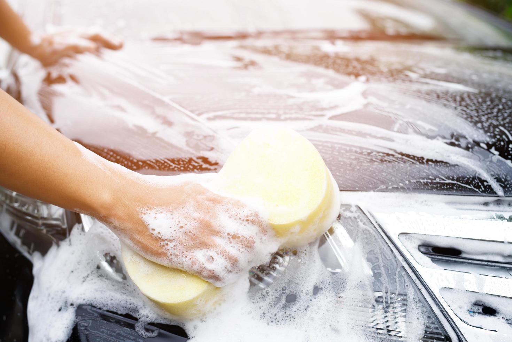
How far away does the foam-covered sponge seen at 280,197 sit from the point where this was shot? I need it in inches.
around 14.1 in
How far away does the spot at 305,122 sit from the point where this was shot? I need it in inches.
around 18.3 in
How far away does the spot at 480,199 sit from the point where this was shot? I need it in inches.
around 15.5 in
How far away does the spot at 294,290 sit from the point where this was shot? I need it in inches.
around 14.7 in
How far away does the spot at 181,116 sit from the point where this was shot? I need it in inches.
around 18.5 in
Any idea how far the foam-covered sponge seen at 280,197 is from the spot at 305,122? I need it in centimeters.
around 13.9 cm
